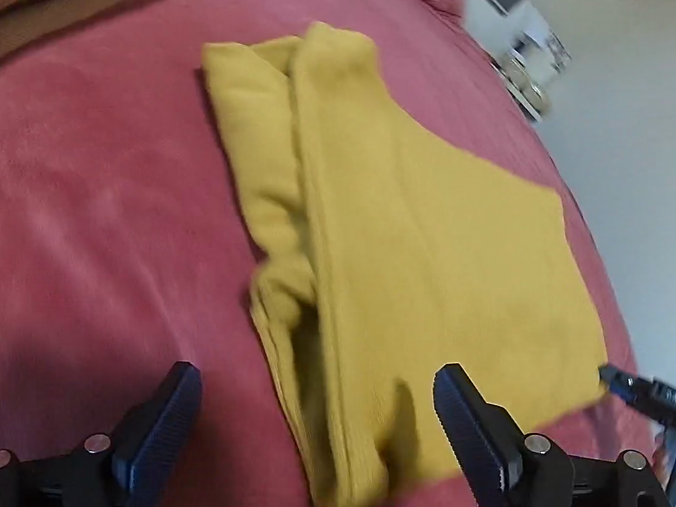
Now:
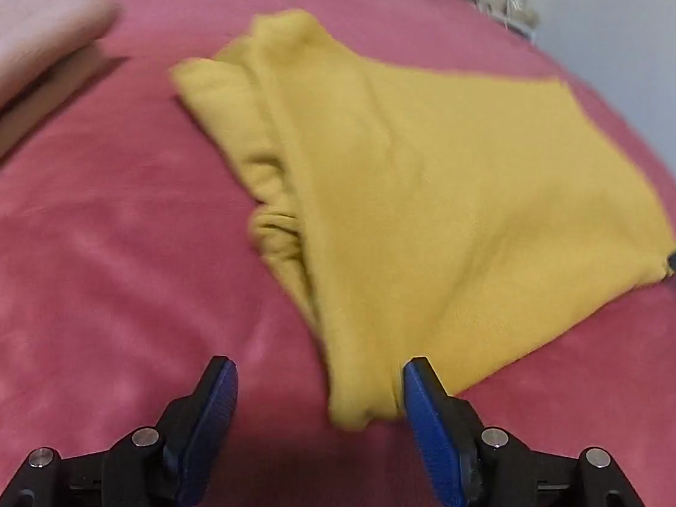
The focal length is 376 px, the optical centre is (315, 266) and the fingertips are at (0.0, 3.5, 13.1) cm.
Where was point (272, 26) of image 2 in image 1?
[329, 40]
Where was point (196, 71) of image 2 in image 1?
[235, 57]
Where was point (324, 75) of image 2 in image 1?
[361, 118]
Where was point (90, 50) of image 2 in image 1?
out of view
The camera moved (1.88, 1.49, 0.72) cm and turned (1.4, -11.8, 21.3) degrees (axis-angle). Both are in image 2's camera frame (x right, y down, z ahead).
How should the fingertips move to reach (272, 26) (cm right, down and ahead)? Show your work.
Match in image 1: (329, 40)
Lens distortion: too large to triangulate
Estimated depth ~ 19.9 cm
Right of the camera ~ -2.7 cm
Down from the camera ~ -14.9 cm
From the fingertips = (right, down, depth) - fingertips = (-2.7, -14.9, 19.9) - (0.0, 3.5, 13.1) = (-2.7, -18.4, 6.8) cm
Between the fingers? no
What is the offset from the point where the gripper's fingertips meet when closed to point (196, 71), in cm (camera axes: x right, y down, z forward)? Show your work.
Match in image 1: (235, 57)
Lens distortion: too large to triangulate
Estimated depth ~ 18.0 cm
Right of the camera ~ -6.6 cm
Down from the camera ~ -10.8 cm
From the fingertips = (right, down, depth) - fingertips = (-6.6, -10.8, 18.0) - (0.0, 3.5, 13.1) = (-6.6, -14.3, 4.9) cm
Between the fingers? no
